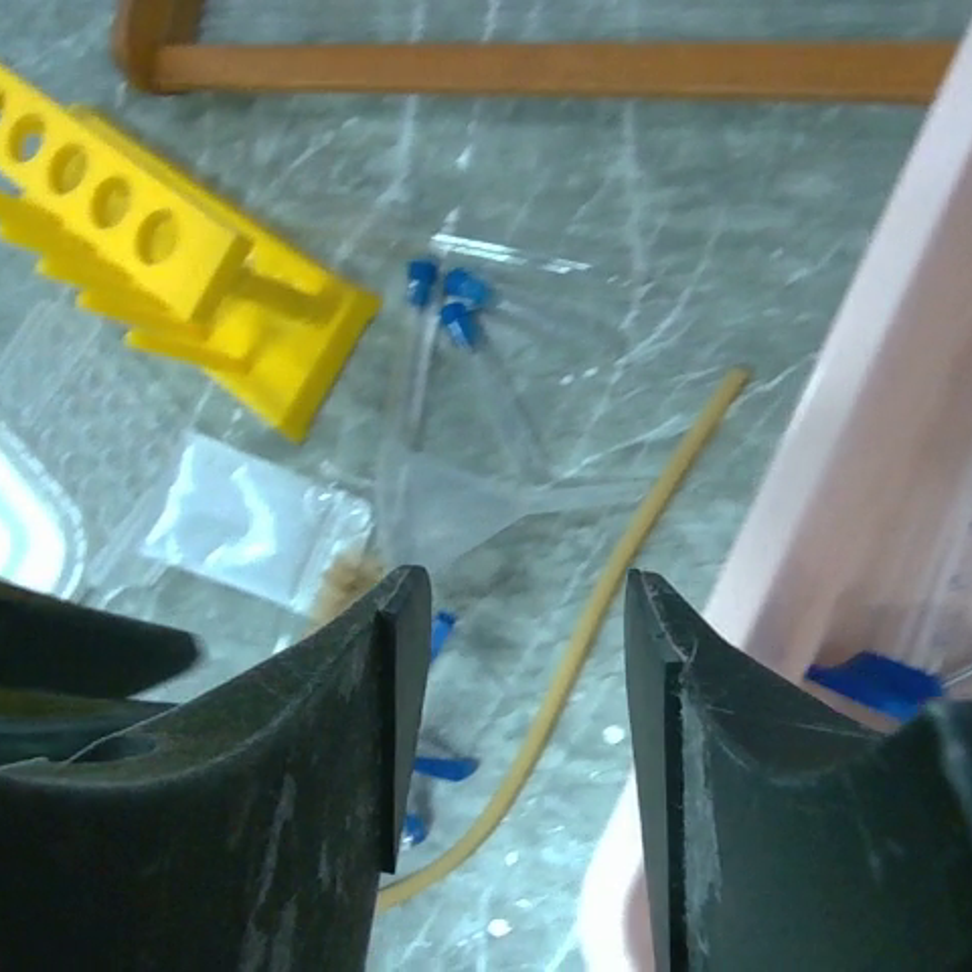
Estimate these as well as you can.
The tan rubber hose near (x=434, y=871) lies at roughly 37.0 centimetres from the camera.
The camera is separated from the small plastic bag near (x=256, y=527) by 39.9 centimetres.
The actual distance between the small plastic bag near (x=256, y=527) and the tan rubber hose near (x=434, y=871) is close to 17.0 centimetres.
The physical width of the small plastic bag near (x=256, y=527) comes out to 8.1 centimetres.
